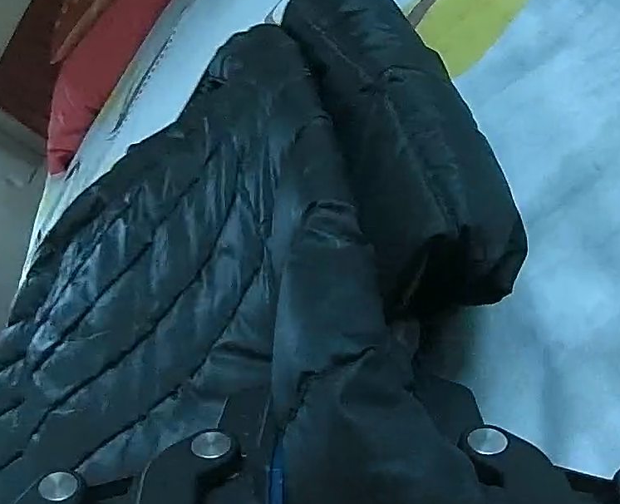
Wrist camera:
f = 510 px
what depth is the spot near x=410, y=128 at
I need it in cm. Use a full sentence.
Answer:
From where the picture was taken, the spot near x=410, y=128 is about 13 cm away.
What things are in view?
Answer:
Black quilted jacket, pale fabric with a yellow patch, something red, black gripper parts
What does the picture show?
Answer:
A shiny black quilted jacket lies on pale fabric with a yellow patch, with black gripper parts along the bottom edge and something red at the upper left.
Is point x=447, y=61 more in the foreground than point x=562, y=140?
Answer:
no
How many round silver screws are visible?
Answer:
Three
